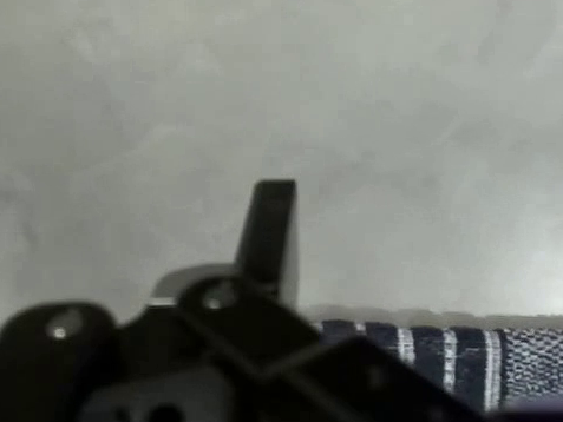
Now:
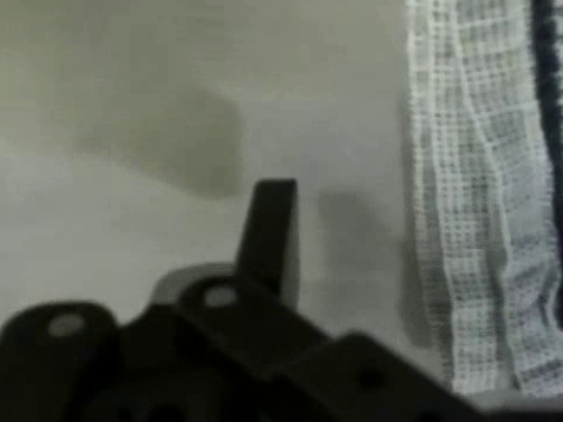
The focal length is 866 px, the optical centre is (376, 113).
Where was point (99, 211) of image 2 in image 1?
out of view
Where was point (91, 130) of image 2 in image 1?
hidden
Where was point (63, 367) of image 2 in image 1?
on the gripper
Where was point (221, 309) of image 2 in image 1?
on the gripper
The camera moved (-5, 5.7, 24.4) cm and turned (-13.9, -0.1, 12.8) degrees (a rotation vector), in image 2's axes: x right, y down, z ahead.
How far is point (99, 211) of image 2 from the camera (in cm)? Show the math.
Same point in image 1: out of view, so can't triangulate
Depth by eye ≈ 16.8 cm
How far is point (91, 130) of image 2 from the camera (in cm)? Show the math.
Same point in image 1: hidden, so can't triangulate
Depth by eye ≈ 16.0 cm
